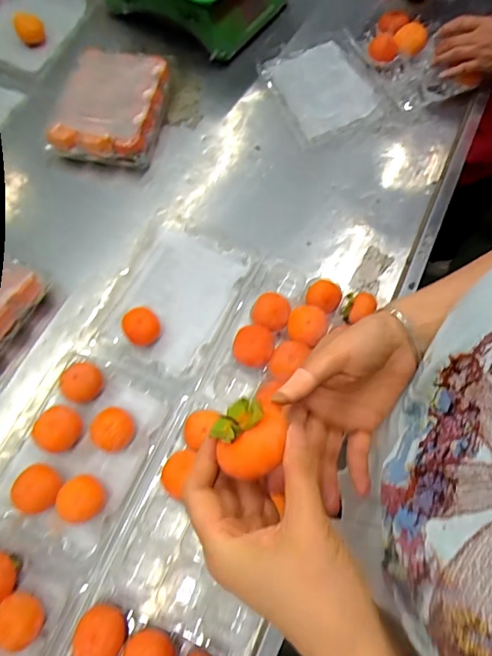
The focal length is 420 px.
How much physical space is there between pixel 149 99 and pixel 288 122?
0.24 meters

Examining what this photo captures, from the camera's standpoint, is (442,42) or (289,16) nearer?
(442,42)

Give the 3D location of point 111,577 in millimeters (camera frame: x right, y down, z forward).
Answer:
(-147, 272, 453)

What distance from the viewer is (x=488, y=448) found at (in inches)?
7.43

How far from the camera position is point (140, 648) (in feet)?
1.35

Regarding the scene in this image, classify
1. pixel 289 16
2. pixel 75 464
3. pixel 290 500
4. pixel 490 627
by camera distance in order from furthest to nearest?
pixel 289 16 → pixel 75 464 → pixel 290 500 → pixel 490 627

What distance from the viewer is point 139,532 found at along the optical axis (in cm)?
46.5

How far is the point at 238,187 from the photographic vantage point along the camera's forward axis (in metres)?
0.68

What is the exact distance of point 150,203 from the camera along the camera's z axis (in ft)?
2.21

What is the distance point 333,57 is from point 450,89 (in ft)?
0.71

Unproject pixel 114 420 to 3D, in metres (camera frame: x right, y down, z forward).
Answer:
(-0.156, 0.109, 0.491)

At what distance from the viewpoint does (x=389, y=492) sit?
0.24 meters

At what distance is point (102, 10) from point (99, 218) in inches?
18.97

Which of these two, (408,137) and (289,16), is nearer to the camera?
(408,137)

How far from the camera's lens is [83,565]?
1.511 feet

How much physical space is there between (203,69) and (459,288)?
0.68m

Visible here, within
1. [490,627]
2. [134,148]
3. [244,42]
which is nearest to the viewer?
[490,627]

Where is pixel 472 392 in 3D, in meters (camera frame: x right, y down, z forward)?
(0.115, 0.033, 0.212)

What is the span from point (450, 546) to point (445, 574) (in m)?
0.01

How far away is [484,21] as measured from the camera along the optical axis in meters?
0.65

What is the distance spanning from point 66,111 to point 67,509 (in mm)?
647

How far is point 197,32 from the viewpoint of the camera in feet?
2.54

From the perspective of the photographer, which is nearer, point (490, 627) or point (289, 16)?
point (490, 627)
